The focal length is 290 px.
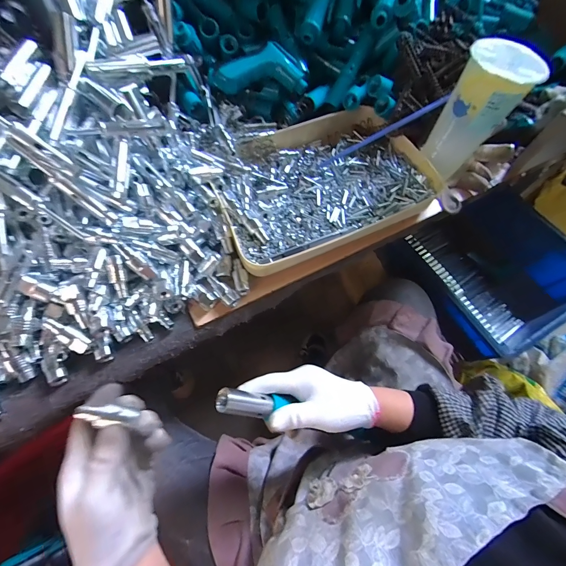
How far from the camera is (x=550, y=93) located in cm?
52.2

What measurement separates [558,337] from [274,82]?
3.190 feet

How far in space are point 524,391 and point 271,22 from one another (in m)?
0.848

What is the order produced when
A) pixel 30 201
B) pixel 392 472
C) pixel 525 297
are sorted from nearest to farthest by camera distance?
pixel 392 472, pixel 30 201, pixel 525 297

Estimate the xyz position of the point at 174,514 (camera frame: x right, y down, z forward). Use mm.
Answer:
(-147, 314, 390)

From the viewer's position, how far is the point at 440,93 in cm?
44.5

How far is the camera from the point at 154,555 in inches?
10.88

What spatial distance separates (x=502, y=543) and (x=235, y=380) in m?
0.769

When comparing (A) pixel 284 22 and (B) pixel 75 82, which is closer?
(B) pixel 75 82

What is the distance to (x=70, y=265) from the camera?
33.8 centimetres

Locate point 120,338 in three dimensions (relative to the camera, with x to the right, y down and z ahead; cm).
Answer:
(-19.9, 6.8, 35.3)

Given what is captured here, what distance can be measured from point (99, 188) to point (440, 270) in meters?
0.699

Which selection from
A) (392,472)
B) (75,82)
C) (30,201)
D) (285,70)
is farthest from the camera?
(285,70)

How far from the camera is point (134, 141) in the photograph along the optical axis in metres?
0.379

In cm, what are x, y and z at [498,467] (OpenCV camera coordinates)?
(16.9, 14.5, 22.5)

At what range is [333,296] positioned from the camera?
40.63 inches

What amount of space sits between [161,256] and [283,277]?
160 millimetres

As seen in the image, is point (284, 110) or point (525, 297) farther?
point (525, 297)

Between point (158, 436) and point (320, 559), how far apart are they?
0.585 ft

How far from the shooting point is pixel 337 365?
0.617 m

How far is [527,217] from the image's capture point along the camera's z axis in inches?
26.69

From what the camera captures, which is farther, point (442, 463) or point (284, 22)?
point (284, 22)

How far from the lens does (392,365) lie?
1.655ft
